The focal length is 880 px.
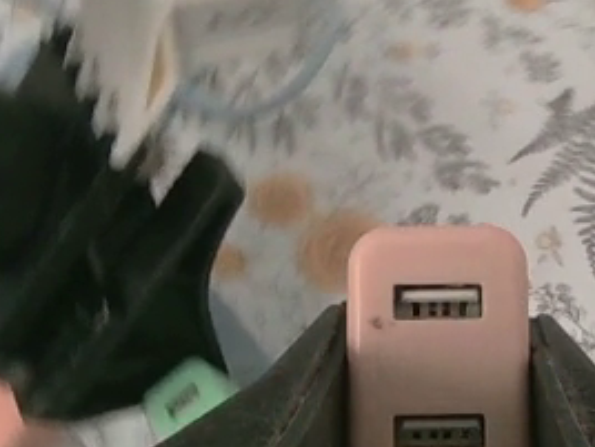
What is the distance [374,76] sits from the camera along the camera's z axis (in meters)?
0.438

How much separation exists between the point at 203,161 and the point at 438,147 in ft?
0.567

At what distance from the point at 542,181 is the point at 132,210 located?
0.195 meters

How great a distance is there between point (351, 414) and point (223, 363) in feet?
0.709

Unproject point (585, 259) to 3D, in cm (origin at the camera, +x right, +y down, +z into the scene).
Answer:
(12.5, 1.6, 36.7)

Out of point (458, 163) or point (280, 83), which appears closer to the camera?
point (458, 163)

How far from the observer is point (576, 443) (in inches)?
3.35

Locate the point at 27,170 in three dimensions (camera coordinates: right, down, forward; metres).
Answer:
(-0.076, -0.015, 0.269)

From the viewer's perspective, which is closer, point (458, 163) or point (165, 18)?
point (165, 18)

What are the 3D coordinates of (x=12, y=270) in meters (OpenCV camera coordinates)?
(-0.083, 0.014, 0.279)

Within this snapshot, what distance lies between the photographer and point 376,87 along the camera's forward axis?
435mm

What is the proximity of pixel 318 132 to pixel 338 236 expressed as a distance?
0.192ft

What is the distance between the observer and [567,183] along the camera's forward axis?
1.262 ft

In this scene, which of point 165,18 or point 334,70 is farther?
point 334,70

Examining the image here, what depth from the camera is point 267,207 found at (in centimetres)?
42.1

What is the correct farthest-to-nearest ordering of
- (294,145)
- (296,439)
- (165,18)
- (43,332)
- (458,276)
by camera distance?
(294,145)
(43,332)
(165,18)
(458,276)
(296,439)

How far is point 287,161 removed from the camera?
429mm

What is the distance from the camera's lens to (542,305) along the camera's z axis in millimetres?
363

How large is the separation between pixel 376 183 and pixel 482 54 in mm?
87

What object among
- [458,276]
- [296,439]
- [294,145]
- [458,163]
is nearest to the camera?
[296,439]

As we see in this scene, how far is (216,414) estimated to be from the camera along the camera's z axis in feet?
0.326

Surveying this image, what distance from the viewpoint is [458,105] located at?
418 mm

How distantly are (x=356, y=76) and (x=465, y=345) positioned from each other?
1.097ft
